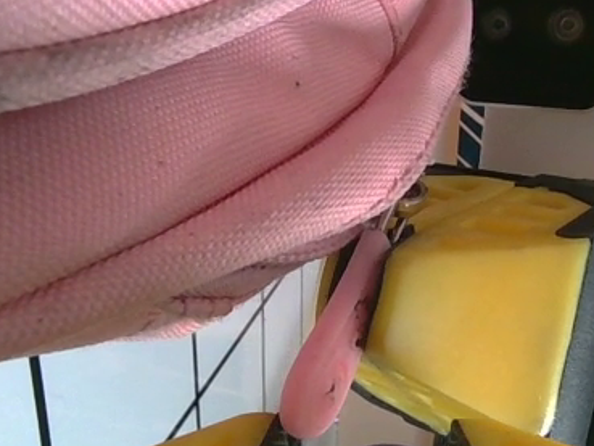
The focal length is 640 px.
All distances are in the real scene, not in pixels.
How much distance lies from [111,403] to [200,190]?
163 mm

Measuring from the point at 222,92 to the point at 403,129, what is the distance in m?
0.027

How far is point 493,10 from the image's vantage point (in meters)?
0.161

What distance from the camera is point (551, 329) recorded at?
9.8 cm

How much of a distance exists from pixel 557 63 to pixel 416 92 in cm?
8.5

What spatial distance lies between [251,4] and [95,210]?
0.027 meters

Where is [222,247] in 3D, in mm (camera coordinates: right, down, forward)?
(-8, 3, 73)

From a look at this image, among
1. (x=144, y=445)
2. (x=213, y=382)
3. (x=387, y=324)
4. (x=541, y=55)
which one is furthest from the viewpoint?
(x=213, y=382)

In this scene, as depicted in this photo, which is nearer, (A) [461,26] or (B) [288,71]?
(B) [288,71]

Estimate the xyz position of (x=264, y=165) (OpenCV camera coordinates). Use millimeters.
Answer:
(-4, -7, 77)

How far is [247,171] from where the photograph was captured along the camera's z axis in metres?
0.075

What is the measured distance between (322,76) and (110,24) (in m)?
0.032

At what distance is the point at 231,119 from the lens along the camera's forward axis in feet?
0.237

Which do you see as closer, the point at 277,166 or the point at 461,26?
the point at 277,166

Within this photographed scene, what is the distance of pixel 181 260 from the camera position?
0.232ft

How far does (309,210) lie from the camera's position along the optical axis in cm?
7.8

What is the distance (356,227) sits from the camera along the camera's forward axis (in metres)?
0.096

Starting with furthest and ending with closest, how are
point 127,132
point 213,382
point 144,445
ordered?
point 213,382, point 144,445, point 127,132

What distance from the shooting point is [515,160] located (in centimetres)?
17.4

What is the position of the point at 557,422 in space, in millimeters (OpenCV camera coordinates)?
(43, 33, 102)

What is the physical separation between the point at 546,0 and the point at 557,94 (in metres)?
0.023

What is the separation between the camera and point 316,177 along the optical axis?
7.9 centimetres

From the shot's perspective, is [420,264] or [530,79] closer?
[420,264]
